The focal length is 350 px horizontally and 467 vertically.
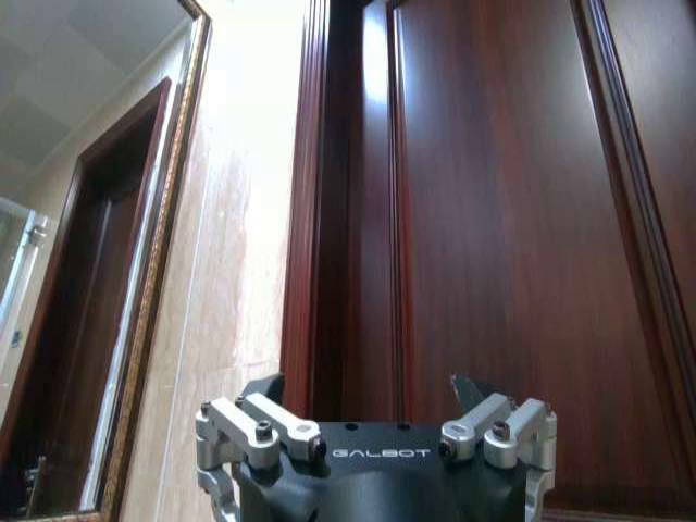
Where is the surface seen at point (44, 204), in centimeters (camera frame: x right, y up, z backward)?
(-160.4, 24.7, -182.7)

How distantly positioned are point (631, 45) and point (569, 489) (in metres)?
0.55

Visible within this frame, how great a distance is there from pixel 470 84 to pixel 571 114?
0.22 meters

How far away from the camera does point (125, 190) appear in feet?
5.15

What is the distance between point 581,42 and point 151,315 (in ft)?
3.30

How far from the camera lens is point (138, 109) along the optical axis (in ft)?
4.68

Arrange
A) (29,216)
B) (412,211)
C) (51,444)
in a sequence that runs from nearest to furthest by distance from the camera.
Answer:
(412,211) < (51,444) < (29,216)

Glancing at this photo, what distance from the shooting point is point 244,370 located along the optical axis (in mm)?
773

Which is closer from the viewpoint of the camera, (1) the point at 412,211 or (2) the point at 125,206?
(1) the point at 412,211

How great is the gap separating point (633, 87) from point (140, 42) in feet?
5.47

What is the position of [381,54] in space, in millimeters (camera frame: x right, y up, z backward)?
(81, 433, -954)

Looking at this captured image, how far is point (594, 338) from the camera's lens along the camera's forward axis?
519mm

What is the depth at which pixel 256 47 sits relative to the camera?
1143 millimetres

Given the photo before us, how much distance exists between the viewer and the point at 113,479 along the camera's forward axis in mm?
724

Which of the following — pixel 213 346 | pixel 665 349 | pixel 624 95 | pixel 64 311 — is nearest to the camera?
pixel 665 349

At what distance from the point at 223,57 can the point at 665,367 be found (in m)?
1.33

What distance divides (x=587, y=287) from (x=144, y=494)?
0.95 m

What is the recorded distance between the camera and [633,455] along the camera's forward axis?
461mm

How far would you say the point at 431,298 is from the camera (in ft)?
2.26

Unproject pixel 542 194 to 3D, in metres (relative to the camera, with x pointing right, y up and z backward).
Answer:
(0.337, 0.098, -0.620)

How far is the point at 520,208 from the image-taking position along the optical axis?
2.084 ft

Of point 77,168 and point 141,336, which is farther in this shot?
point 77,168

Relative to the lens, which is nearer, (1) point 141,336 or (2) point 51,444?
(1) point 141,336
